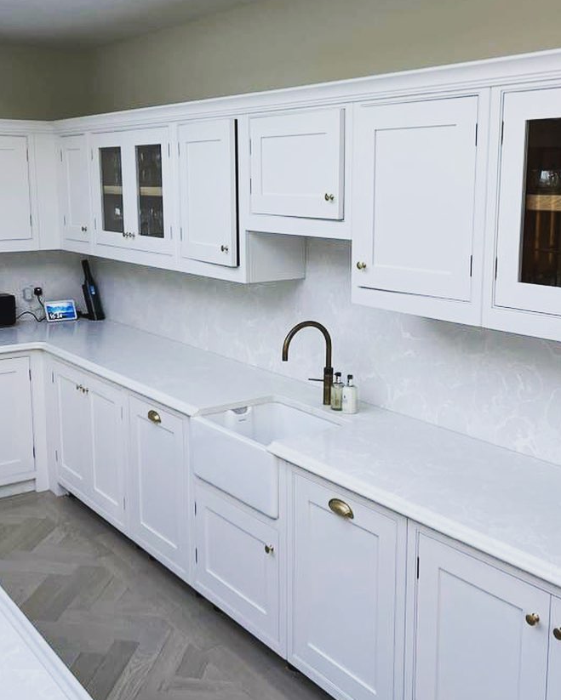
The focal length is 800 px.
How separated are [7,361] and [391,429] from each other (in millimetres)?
2368

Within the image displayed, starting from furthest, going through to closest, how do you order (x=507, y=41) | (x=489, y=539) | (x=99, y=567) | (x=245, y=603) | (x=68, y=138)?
(x=68, y=138)
(x=99, y=567)
(x=245, y=603)
(x=507, y=41)
(x=489, y=539)

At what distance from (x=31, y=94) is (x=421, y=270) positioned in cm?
335

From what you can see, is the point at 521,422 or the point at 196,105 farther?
the point at 196,105

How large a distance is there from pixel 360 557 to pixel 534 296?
92 centimetres

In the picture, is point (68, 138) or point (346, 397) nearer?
point (346, 397)

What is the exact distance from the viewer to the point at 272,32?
3401 mm

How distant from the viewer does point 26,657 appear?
4.82ft

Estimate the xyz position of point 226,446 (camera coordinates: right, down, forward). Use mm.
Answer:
(-196, 345, 2917)

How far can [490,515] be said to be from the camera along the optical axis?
6.93 feet

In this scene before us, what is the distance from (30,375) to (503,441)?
2.73 meters

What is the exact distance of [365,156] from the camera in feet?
8.23

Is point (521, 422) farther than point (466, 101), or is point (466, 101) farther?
point (521, 422)

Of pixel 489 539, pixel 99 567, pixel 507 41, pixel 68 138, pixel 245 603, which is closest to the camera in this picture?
pixel 489 539

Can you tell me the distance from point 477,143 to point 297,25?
1429mm

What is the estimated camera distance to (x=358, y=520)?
2.38 meters

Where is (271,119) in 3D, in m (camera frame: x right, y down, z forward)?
(-0.03, -0.84, 2.88)

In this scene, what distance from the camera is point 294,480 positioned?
2618 millimetres

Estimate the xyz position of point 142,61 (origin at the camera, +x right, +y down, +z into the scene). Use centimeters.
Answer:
(-76, -160, 439)

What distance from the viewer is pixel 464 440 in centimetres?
273

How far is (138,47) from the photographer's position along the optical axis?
441 cm

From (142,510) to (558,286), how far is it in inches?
88.9

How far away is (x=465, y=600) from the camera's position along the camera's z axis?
209cm
